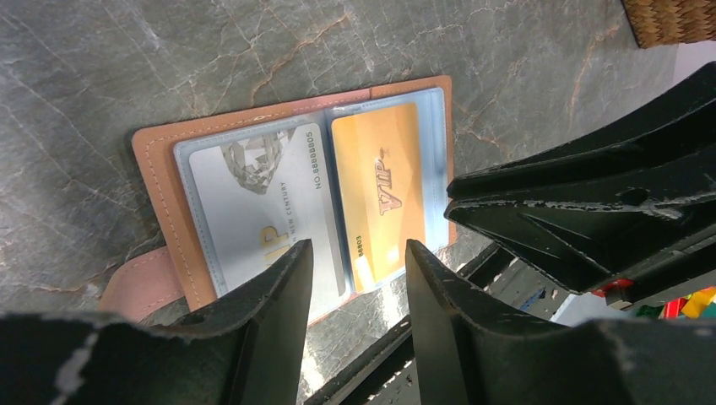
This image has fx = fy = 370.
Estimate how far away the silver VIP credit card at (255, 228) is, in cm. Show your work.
Actual size ≈ 5.6 cm
Edge pixels: (201, 240), (332, 211)
Size in pixels = √((332 − 201)² + (240 − 211)²) = 134 px
Depth = focal length × actual size / size in pixels = 370 × 5.6 / 134 = 15.5 cm
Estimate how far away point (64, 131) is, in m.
0.107
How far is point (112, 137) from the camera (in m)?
0.115
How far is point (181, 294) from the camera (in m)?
0.139
